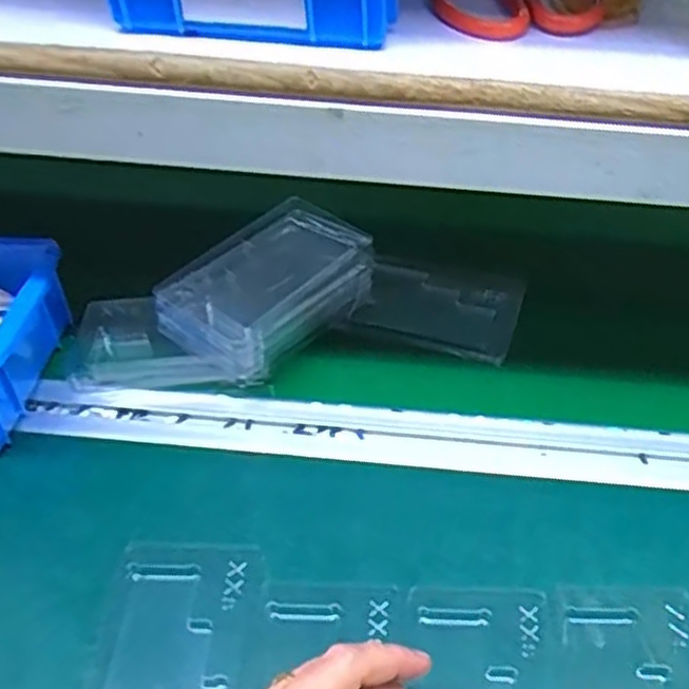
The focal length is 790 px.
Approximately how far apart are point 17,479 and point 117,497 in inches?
2.68

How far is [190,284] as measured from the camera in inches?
20.11

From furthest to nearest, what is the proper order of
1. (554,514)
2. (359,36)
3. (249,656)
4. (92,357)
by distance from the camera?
(92,357) > (554,514) > (249,656) > (359,36)

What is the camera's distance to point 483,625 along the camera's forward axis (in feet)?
1.314

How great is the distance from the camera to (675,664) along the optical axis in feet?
1.242

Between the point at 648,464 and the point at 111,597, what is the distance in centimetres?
31.6

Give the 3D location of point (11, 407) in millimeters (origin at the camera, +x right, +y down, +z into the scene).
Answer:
(-197, 38, 503)

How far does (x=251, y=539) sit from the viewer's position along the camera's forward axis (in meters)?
0.438

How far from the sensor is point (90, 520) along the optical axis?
1.488 feet

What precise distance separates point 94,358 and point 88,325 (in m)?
0.033

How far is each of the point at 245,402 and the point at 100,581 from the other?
0.466ft

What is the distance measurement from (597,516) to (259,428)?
215 mm

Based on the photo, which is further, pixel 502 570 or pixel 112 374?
pixel 112 374

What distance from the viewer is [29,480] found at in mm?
484

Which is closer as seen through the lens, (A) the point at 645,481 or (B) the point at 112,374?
(A) the point at 645,481

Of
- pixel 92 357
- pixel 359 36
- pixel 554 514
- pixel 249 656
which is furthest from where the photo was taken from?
pixel 92 357

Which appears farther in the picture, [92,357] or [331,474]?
[92,357]

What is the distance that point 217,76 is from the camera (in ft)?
1.161

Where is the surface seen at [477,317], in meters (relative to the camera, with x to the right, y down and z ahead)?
(0.095, -0.019, 0.553)

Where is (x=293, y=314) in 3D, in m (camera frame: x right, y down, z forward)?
(-0.030, -0.018, 0.512)

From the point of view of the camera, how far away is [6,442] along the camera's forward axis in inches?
19.72

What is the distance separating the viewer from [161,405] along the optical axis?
0.529 meters

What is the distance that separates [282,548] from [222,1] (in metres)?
0.271
